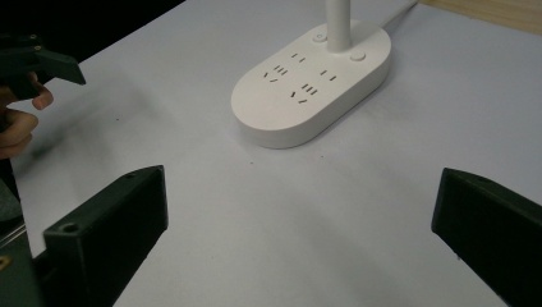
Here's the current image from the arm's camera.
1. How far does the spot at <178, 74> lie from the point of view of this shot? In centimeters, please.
37
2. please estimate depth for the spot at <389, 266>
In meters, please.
0.19
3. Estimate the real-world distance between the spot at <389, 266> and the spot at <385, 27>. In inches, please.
10
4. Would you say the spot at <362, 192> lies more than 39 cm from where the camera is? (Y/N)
N
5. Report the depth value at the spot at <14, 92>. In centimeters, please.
28
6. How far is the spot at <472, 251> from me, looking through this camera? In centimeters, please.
8
